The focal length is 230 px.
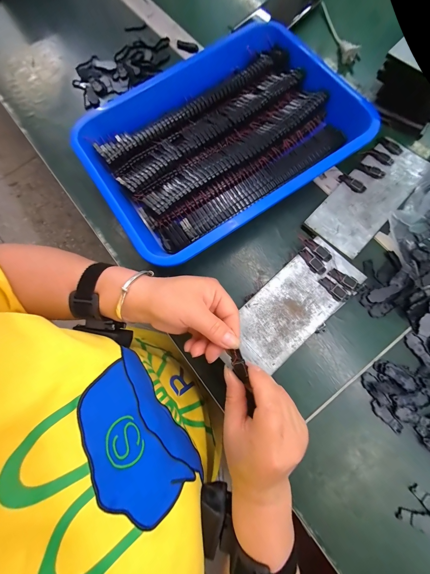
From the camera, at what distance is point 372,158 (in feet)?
1.10

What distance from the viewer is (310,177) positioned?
290 mm

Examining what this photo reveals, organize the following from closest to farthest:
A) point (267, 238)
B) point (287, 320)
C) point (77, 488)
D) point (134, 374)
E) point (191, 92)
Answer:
point (77, 488) < point (134, 374) < point (287, 320) < point (267, 238) < point (191, 92)

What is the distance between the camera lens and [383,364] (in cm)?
27.6

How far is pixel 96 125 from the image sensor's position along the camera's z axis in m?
0.33

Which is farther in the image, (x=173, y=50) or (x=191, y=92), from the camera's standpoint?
(x=173, y=50)

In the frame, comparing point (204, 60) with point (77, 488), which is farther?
point (204, 60)

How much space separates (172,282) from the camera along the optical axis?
233 millimetres

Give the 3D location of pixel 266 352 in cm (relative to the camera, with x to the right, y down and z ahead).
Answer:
(6.0, 7.6, 27.2)

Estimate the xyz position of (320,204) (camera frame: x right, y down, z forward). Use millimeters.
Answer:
(147, -115, 324)

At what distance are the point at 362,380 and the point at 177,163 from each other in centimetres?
36.8

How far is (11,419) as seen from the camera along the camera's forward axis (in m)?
0.15

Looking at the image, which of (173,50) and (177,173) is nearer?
(177,173)

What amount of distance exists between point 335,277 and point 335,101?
27.3 cm

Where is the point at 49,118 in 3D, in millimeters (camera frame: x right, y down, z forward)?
(-289, -292, 404)

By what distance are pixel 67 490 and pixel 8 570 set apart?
0.04 m

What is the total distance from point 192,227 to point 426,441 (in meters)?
0.36

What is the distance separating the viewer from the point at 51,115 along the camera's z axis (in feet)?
1.33

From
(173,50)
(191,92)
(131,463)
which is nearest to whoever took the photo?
(131,463)

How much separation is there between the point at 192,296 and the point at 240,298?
0.09 meters

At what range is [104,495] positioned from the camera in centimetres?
17.3

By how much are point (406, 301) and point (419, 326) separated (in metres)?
0.03

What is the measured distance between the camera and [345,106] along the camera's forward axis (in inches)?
13.66
